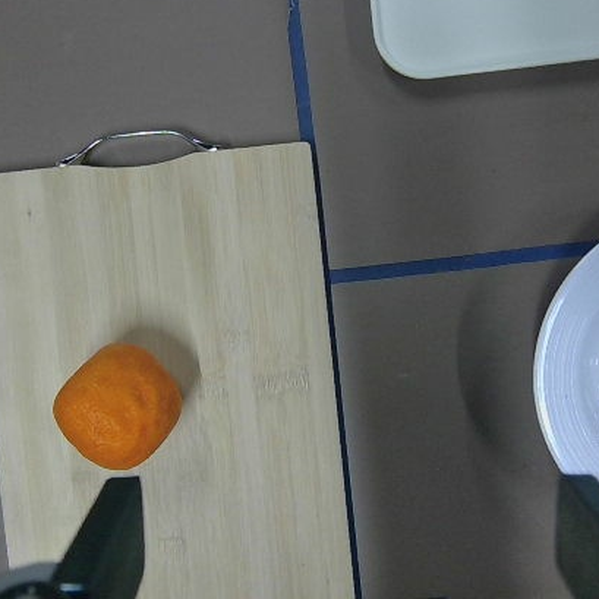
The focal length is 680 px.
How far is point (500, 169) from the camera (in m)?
0.466
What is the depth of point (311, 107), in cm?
46.8
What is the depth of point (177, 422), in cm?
47.1
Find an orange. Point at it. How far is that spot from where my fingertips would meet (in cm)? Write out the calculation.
Where the fingertips would meet: at (343, 493), depth ≈ 16.0 cm
Orange: at (117, 403), depth ≈ 41.1 cm
Ahead = object depth − fingertip depth = 41.1 − 16.0 = 25.1 cm
Right of the fingertips ≈ -11.8 cm
Down from the fingertips ≈ 3.7 cm
Straight-line distance = √(ahead² + right² + down²) = √(25.1² + (-11.8)² + 3.7²) = 28.0 cm
